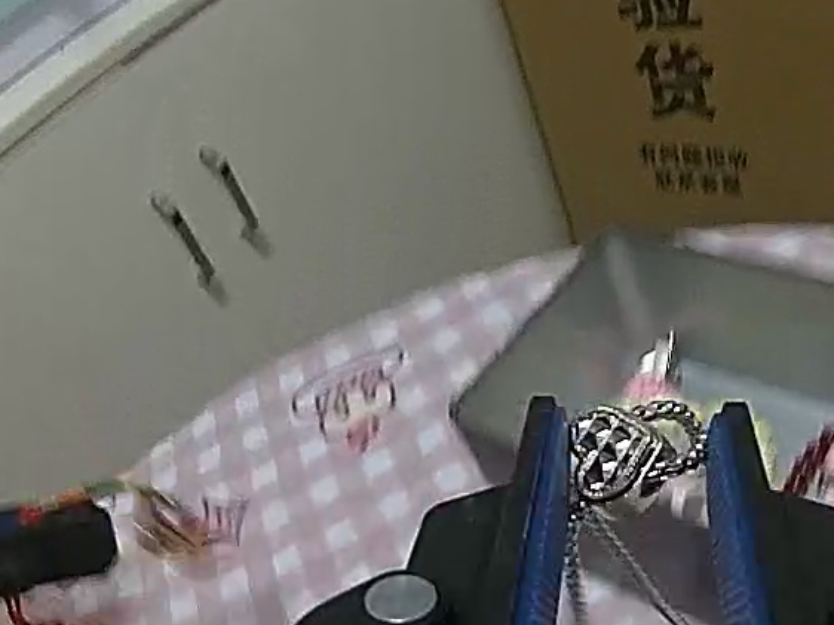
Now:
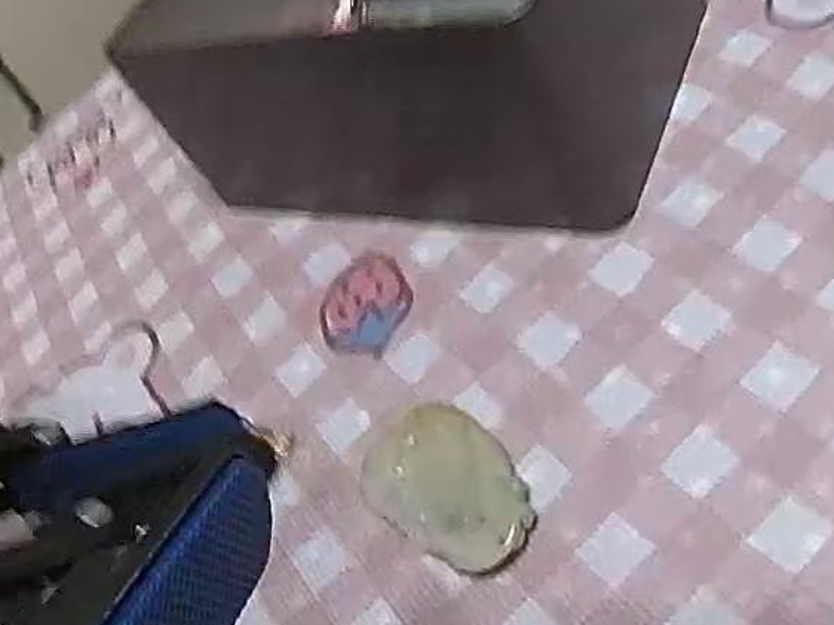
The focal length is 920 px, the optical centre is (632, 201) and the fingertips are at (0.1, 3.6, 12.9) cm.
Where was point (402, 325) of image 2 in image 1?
out of view
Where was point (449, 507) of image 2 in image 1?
out of view
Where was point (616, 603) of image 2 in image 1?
out of view
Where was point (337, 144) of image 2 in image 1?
[642, 525]
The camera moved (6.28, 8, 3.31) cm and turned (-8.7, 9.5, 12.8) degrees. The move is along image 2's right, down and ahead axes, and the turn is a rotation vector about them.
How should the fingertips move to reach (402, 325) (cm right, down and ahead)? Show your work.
Same point in image 1: out of view, so can't triangulate
Depth by eye ≈ 22.0 cm
Right of the camera ≈ -5.6 cm
Down from the camera ≈ 3.1 cm
From the fingertips = (right, down, depth) - fingertips = (-5.6, 3.1, 22.0) - (0.1, 3.6, 12.9) = (-5.7, -0.5, 9.1) cm
Between the fingers? no
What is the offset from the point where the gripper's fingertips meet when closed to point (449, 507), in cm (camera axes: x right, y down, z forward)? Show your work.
Same point in image 1: out of view, so can't triangulate
Depth by eye ≈ 17.5 cm
Right of the camera ≈ -3.7 cm
Down from the camera ≈ 6.1 cm
From the fingertips = (right, down, depth) - fingertips = (-3.7, 6.1, 17.5) - (0.1, 3.6, 12.9) = (-3.8, 2.5, 4.6) cm
Between the fingers? no
